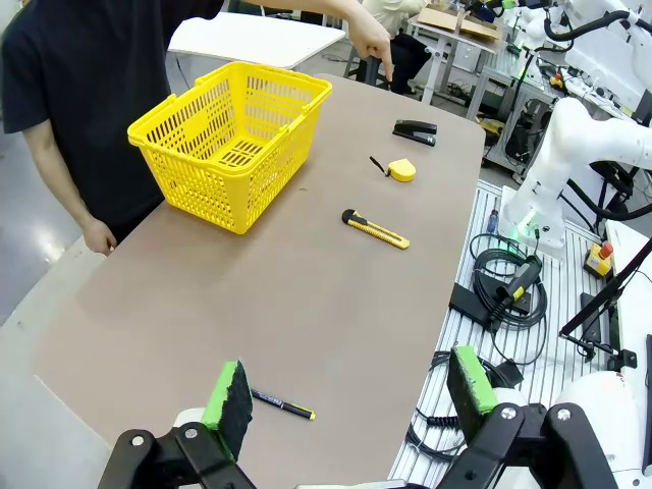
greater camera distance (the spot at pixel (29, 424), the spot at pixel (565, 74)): The spot at pixel (565, 74)
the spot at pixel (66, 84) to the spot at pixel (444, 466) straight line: 100 cm
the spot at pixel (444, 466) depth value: 56 cm
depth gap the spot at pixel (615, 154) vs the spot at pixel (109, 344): 16 cm
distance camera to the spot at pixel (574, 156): 73 cm
